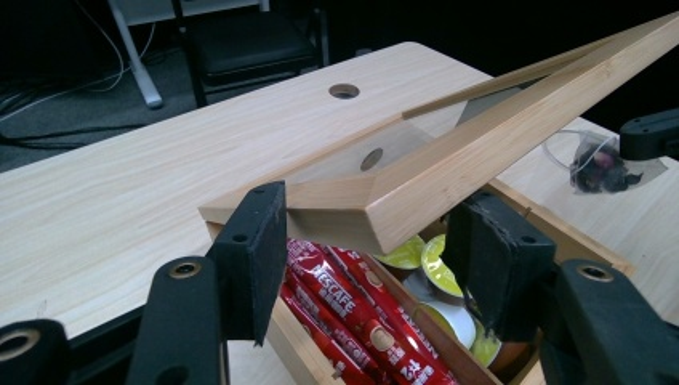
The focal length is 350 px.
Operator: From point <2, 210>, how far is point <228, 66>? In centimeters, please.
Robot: about 83.7cm
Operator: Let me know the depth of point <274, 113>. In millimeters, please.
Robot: about 514mm
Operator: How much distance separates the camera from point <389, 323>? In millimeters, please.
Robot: about 219mm
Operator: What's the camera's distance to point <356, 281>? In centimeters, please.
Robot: about 23.7cm
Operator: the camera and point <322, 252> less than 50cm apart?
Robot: yes
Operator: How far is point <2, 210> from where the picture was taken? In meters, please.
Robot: about 0.365m
